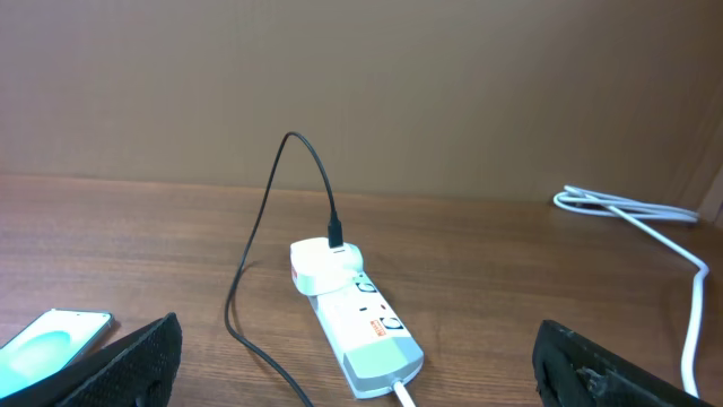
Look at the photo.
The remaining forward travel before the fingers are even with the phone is 169 mm.
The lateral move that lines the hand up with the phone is 260 mm to the left.
